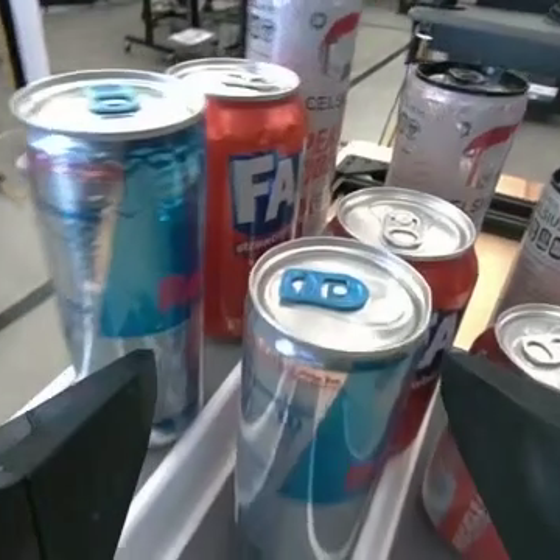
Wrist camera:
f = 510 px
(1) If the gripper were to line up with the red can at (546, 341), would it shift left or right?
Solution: right
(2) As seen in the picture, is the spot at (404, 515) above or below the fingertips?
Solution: below
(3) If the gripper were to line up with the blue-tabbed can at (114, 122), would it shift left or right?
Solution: left
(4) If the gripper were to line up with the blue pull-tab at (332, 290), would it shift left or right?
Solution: right
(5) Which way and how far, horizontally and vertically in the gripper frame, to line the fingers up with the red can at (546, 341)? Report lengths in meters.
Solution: right: 0.106, down: 0.034
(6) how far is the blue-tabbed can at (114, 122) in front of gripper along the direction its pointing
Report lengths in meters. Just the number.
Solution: 0.040
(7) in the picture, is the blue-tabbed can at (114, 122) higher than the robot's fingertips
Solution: yes
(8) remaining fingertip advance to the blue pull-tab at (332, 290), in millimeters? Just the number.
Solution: 36
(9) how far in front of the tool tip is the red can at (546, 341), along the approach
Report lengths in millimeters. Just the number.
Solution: 83
